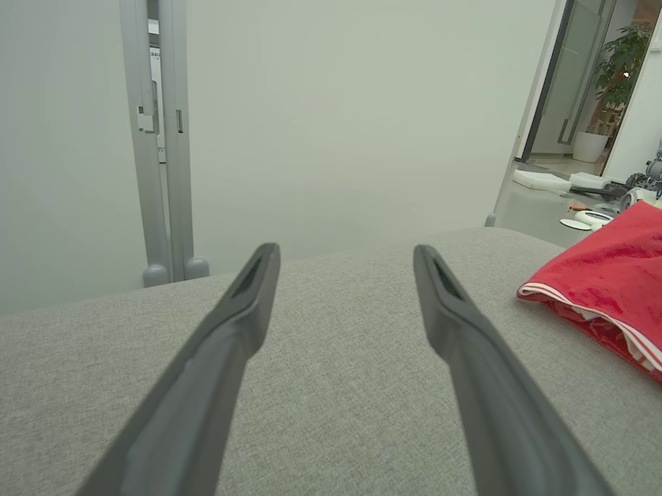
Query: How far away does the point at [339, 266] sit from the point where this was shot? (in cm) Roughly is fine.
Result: 39
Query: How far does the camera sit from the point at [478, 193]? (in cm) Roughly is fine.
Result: 105
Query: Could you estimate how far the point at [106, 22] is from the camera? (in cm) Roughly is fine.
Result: 43
